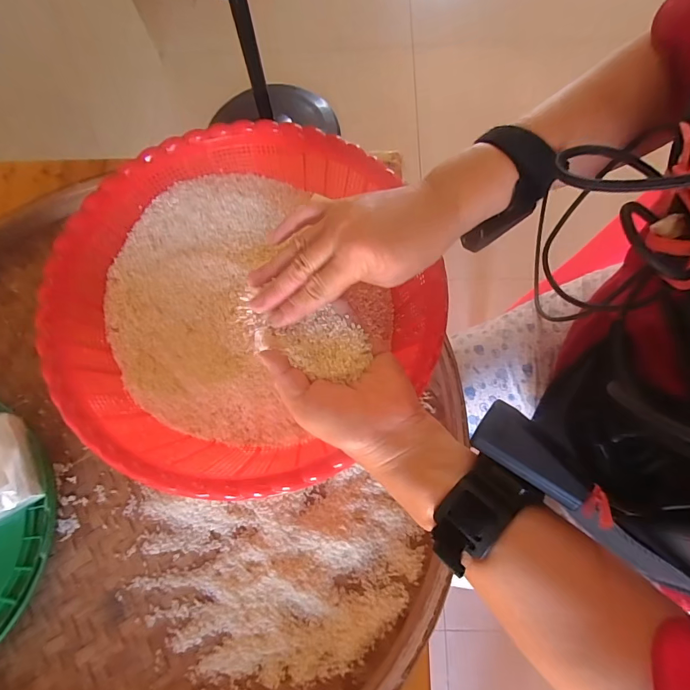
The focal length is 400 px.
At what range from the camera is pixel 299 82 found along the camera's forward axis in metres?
1.384

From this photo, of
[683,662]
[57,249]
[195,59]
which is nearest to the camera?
[683,662]

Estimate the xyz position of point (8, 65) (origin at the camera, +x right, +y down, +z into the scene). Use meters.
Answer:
(-0.989, -0.819, 1.177)

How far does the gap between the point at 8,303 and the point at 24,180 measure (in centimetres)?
18.6

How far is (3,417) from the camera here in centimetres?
39.8

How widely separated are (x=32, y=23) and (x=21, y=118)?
0.306 metres

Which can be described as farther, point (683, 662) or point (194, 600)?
point (194, 600)

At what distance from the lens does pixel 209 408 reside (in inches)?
16.05

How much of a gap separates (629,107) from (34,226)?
62.1 centimetres

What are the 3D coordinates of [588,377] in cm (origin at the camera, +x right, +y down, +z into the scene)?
(20.9, 2.8, 34.3)

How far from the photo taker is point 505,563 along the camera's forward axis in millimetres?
228

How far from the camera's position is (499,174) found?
0.296 m

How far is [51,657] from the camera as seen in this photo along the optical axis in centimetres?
38.8

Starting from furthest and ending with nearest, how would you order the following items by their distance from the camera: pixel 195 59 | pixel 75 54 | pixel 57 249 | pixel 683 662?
pixel 195 59
pixel 75 54
pixel 57 249
pixel 683 662

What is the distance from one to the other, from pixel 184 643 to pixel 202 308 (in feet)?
1.094

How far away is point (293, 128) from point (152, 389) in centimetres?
30.0

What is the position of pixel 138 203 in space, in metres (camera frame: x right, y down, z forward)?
(-0.217, -0.149, 0.421)

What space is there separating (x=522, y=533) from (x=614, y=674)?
0.228 feet

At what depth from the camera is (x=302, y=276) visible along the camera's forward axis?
302mm

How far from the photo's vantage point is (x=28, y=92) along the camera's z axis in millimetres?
1263

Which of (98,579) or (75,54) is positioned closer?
(98,579)

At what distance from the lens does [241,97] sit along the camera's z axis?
1.440 m

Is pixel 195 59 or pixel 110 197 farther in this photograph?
pixel 195 59
